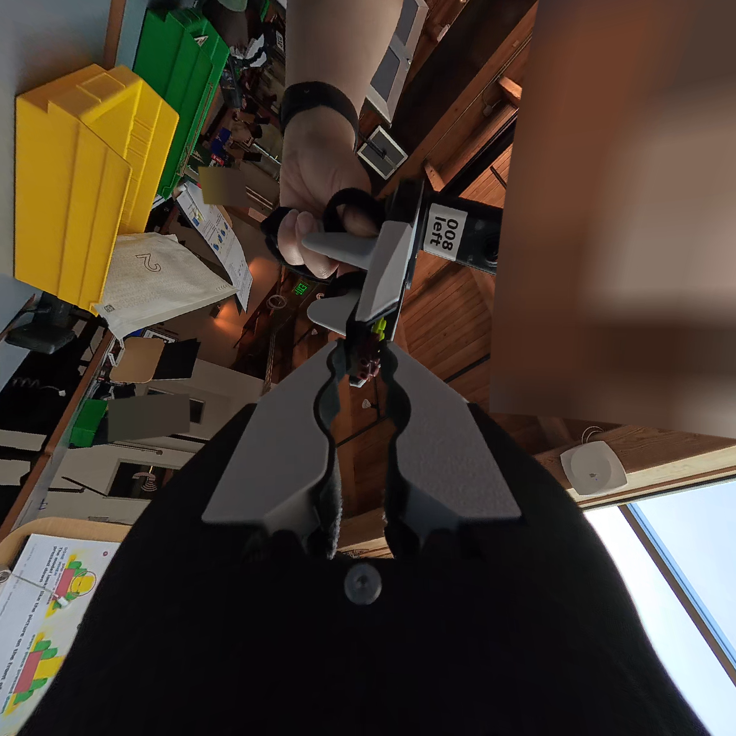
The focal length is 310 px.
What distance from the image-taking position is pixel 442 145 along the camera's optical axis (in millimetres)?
4533

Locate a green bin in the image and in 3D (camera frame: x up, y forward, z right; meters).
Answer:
(179, 79), at (0.500, 0.536, -0.327)

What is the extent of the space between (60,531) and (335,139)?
617 millimetres

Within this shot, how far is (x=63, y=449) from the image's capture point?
5.623 ft

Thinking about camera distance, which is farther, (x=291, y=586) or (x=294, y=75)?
(x=294, y=75)

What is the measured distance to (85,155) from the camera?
1.132ft

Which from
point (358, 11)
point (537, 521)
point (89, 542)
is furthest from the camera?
point (89, 542)

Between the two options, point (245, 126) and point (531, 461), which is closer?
point (531, 461)

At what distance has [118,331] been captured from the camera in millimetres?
496

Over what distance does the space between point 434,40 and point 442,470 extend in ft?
21.121

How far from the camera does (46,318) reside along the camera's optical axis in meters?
0.595

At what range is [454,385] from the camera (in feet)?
10.425

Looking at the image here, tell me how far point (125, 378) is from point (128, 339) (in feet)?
1.020

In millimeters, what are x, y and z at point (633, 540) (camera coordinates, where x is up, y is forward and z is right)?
(-1365, 2440, 2101)

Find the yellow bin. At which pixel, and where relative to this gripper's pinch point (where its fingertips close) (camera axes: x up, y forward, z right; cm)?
(79, 199), offset (19.3, 22.4, -35.0)

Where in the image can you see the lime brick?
(379,328)

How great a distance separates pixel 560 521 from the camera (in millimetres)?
63

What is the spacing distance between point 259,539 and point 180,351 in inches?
92.70

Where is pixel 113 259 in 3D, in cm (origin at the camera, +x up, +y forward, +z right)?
(18.5, 52.7, -43.4)

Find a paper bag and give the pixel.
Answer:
(159, 278)

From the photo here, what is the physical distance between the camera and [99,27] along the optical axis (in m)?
0.397
